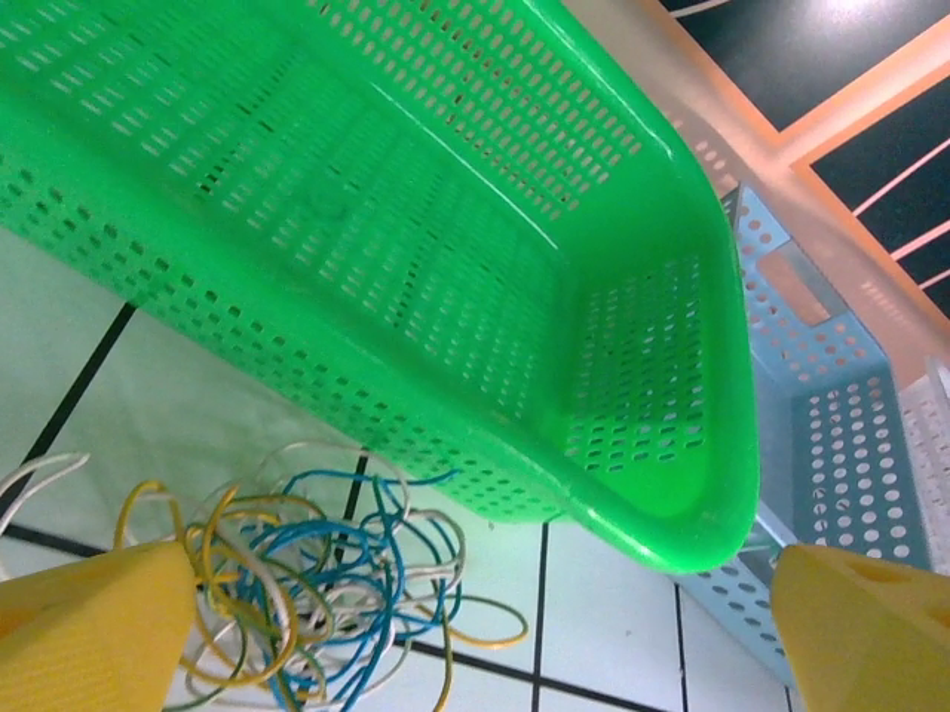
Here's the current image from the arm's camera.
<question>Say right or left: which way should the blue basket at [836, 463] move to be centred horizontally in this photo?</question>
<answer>left</answer>
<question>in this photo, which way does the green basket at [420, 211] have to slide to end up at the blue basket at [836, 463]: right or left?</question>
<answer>right</answer>
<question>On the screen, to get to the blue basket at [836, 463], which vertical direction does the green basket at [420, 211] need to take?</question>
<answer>down</answer>
